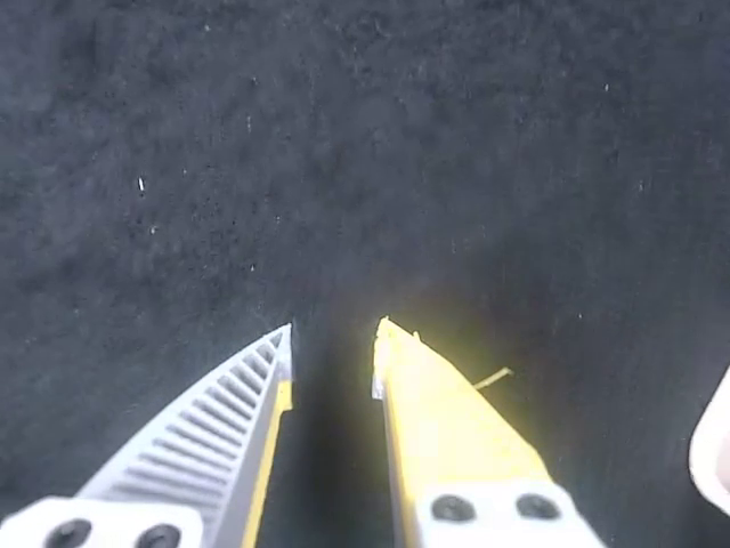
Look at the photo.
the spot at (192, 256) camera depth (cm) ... 14.7
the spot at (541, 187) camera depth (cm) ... 17.0
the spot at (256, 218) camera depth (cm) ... 15.1
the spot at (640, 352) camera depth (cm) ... 17.5
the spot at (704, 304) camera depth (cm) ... 18.1
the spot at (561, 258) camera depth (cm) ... 17.1
